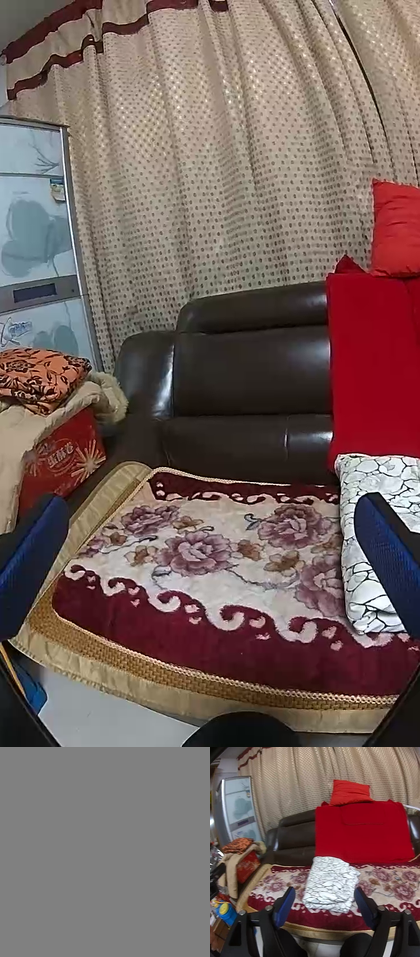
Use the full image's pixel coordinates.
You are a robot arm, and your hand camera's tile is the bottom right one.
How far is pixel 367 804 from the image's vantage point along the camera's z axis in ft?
2.34

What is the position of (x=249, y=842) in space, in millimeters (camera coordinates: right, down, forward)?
(-600, -102, 762)

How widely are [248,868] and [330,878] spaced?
0.72 metres

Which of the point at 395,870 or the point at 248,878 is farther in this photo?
the point at 248,878

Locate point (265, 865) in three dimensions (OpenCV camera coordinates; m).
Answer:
(-0.489, 0.126, 0.882)

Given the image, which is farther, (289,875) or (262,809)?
(262,809)

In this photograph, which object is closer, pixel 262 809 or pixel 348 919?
pixel 348 919

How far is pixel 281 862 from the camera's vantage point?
0.95m

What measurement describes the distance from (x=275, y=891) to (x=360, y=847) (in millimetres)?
692

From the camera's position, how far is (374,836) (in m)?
0.68

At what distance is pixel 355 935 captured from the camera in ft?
0.84

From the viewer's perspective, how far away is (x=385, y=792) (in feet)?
2.56

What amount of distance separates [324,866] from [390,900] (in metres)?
0.40

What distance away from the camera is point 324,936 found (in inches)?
13.08

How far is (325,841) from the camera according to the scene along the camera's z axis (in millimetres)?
813

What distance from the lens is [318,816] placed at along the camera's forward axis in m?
0.86

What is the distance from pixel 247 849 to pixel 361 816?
994 millimetres
